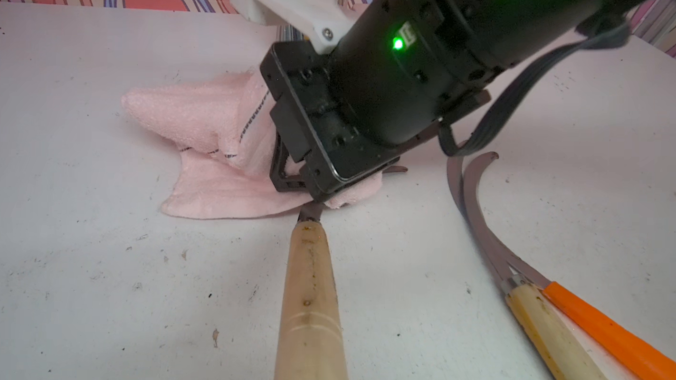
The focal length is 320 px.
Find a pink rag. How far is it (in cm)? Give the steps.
Position in the image: (211, 117)
Edge pixels: (191, 83), (241, 217)
Size in the image = √((241 − 191)² + (217 − 83)²) = 143 px
Actual size ≈ 11.2 cm
Depth = focal length × actual size / size in the image = 320 × 11.2 / 143 = 25.1 cm
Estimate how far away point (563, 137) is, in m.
0.375
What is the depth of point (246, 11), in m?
0.189
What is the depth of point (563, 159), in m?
0.347
